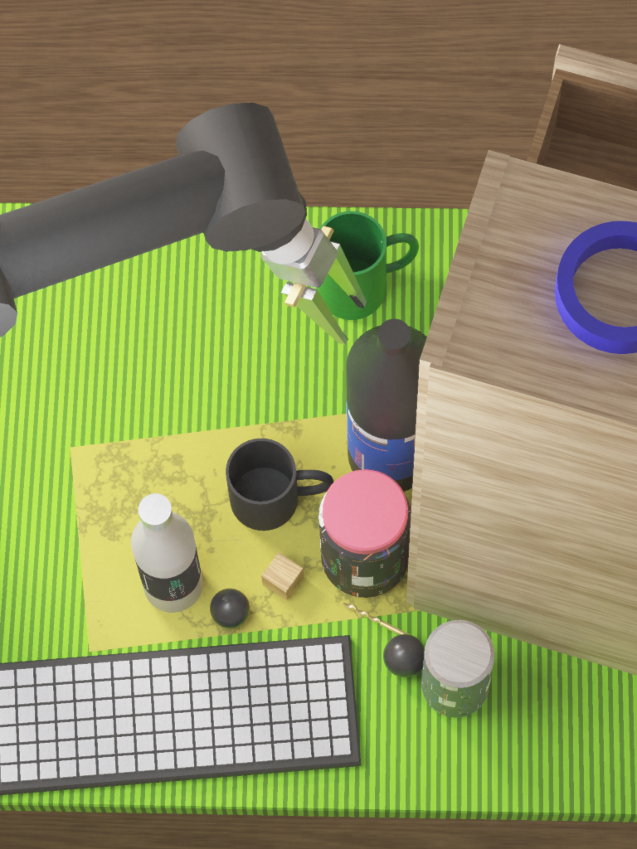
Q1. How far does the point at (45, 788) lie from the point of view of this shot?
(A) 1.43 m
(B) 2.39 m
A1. B

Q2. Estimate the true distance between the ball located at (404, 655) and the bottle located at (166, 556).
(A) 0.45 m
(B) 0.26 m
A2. B

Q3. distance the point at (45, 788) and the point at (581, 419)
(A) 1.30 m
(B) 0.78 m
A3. B

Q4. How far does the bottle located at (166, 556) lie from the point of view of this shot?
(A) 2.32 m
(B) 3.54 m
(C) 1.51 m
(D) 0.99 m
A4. A

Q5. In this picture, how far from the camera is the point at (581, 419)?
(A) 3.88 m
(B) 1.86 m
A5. B

